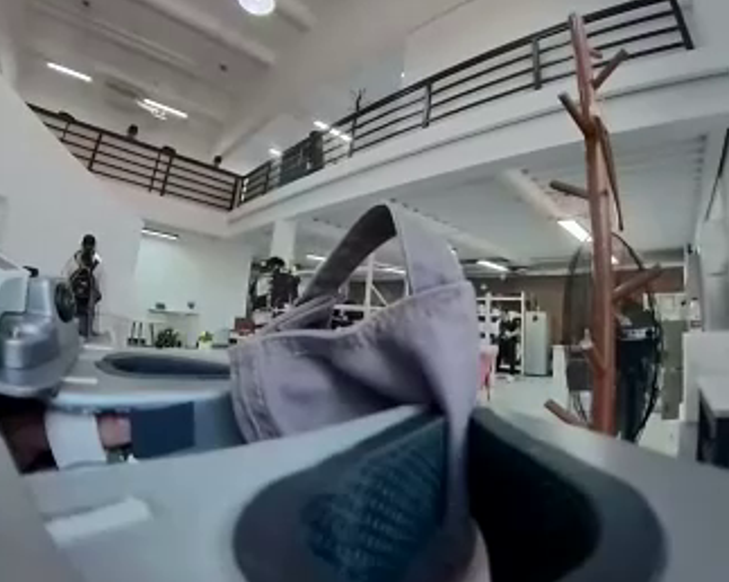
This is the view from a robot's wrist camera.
Q1. How far is the cap @ (373,348) away from the spot at (727,129)? Measure in m.
A1. 2.91

Q2. Tell me how far into the scene the spot at (635,283) sits, measured from the camera. Measure in m.
A2. 0.38

Q3. Quick one: depth of the spot at (278,138)? Measure in m.
A3. 5.52

Q4. farther from camera: the cap @ (373,348) than the spot at (215,310)?
A4. no

